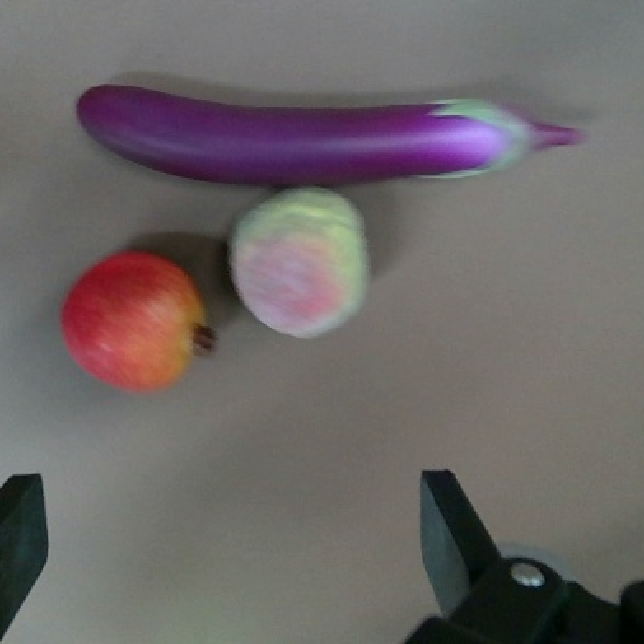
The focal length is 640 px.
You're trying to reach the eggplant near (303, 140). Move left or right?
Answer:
Aligning the TCP with the eggplant near (303, 140) requires a shift to the right.
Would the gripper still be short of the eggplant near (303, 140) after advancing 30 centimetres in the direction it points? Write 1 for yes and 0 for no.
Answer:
0
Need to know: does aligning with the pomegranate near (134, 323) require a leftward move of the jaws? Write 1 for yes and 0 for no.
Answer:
1
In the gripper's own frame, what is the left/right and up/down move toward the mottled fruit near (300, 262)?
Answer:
The alignment correction needed for the mottled fruit near (300, 262) in the tool frame is 24 millimetres to the right and 38 millimetres up.
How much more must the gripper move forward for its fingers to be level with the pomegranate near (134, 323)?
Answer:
Measured along the approach axis, the fingertips are short of the pomegranate near (134, 323) by 173 millimetres.
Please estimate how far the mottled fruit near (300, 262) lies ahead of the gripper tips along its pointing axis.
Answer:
Projected onto the approach axis, the distance from the fingertips to the mottled fruit near (300, 262) comes to 152 millimetres.
